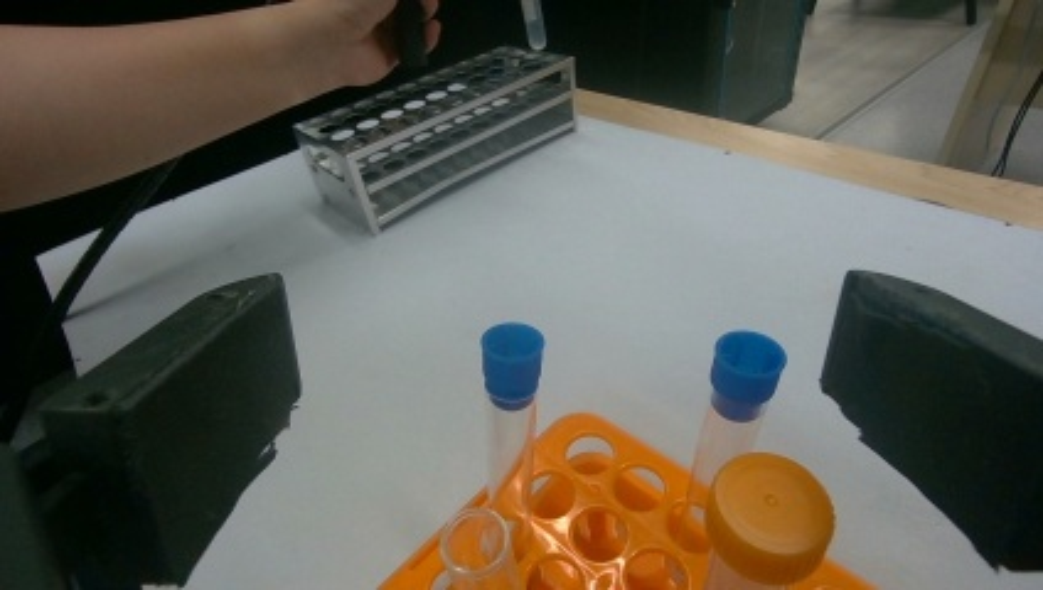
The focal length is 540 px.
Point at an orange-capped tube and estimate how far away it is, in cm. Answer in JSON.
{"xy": [768, 507], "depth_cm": 9.4}
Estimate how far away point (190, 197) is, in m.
0.545
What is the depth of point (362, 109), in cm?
47.0
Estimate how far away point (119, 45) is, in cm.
30.6
